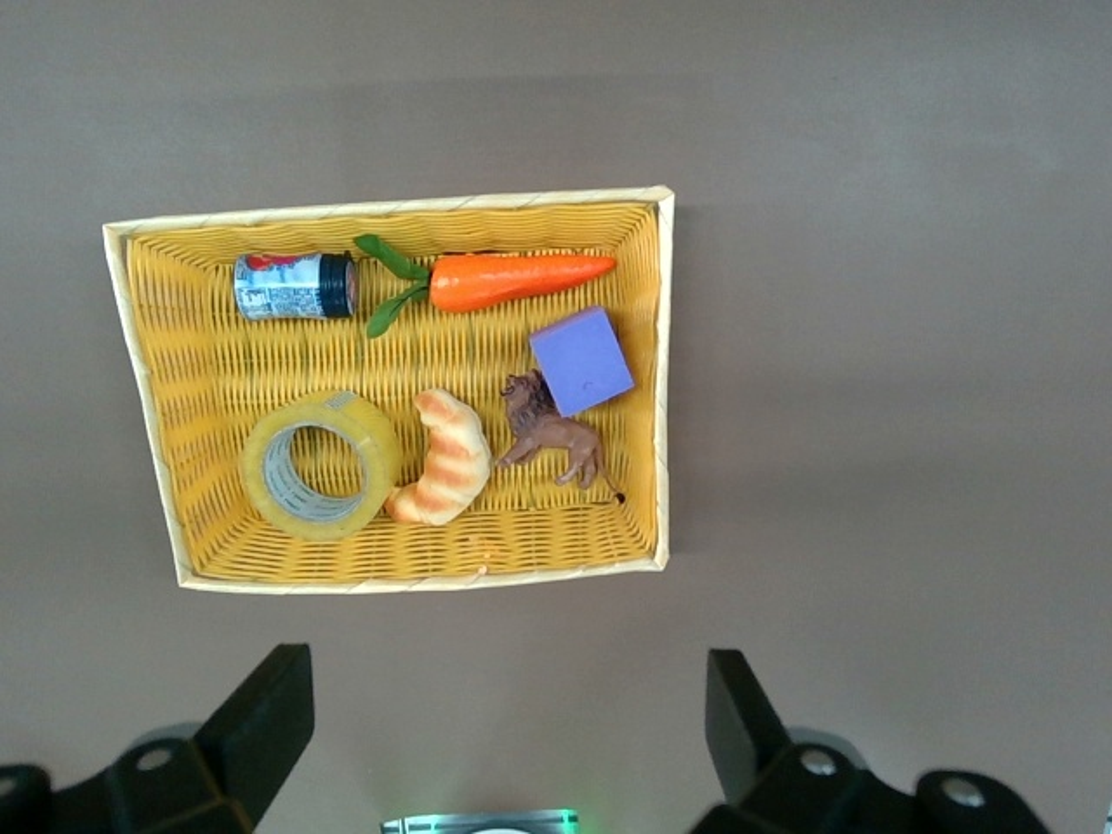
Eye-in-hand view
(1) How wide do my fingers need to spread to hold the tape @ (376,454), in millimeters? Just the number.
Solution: 112
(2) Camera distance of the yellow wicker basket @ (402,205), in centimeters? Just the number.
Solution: 45.7
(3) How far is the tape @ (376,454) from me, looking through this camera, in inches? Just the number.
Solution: 20.1
